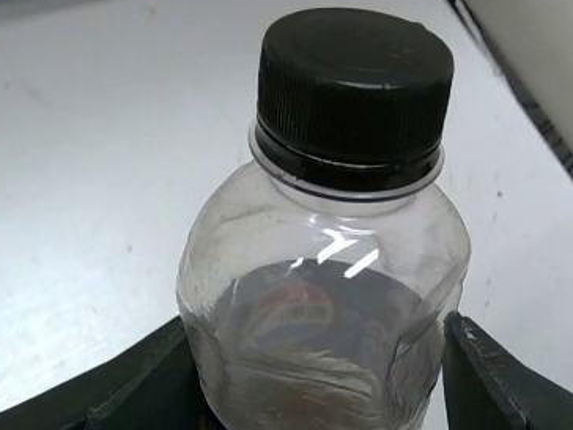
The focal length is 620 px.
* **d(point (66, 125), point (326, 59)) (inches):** 17.7
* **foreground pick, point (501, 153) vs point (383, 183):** point (383, 183)
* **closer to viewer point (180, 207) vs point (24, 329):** point (24, 329)
